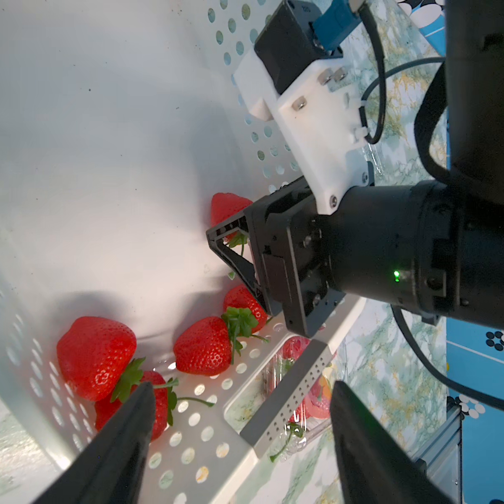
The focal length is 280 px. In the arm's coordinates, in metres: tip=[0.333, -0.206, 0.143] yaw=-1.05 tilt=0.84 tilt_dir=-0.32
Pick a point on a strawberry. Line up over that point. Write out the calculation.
Strawberry: pixel (96, 347)
Where the gripper would land: (128, 329)
Error right in the picture ≈ -0.019 m
Error up in the picture ≈ -0.007 m
Picture right, in the arm's axes = (cos(yaw), sin(yaw)) = (cos(-1.05), sin(-1.05)) = (0.498, -0.867)
Picture up, in the arm's axes = (-sin(yaw), cos(yaw)) = (0.867, 0.498)
Move = error right × picture right + error up × picture up = -0.019 × (0.498, -0.867) + (-0.007) × (0.867, 0.498) = (-0.016, 0.013) m
New position = tip + move = (0.333, -0.206) + (-0.016, 0.013) = (0.317, -0.193) m
Length of the move = √((-0.016)² + 0.013²) = 0.021 m
Lined up before the move (within 0.02 m)? 0.021 ≥ 0.02, so no
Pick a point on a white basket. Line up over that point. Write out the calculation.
White basket: pixel (37, 135)
Where the gripper would land: (128, 329)
Error right in the picture ≈ -0.049 m
Error up in the picture ≈ 0.110 m
Picture right, in the arm's axes = (cos(yaw), sin(yaw)) = (cos(-1.05), sin(-1.05)) = (0.498, -0.867)
Picture up, in the arm's axes = (-sin(yaw), cos(yaw)) = (0.867, 0.498)
Move = error right × picture right + error up × picture up = -0.049 × (0.498, -0.867) + 0.110 × (0.867, 0.498) = (0.071, 0.097) m
New position = tip + move = (0.333, -0.206) + (0.071, 0.097) = (0.404, -0.109) m
Length of the move = √(0.071² + 0.097²) = 0.120 m
Lined up before the move (within 0.02 m)? 0.120 ≥ 0.02, so no
